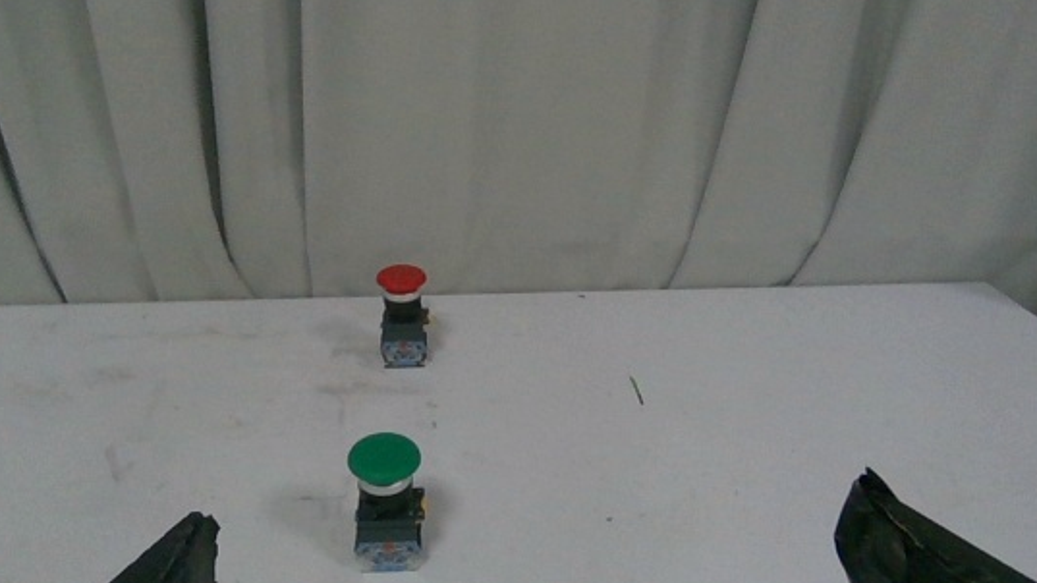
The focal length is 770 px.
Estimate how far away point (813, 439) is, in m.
0.531
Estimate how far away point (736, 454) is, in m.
0.517
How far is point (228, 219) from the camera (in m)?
0.649
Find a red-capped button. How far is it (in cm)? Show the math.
Pixel: (400, 280)
Edges: (377, 279), (425, 279)
Size in pixels = 425 − 377 = 48 px
True size ≈ 3.6 cm
Distance = focal length × true size ÷ size in pixels = 770 × 3.6 ÷ 48 = 57.8 cm
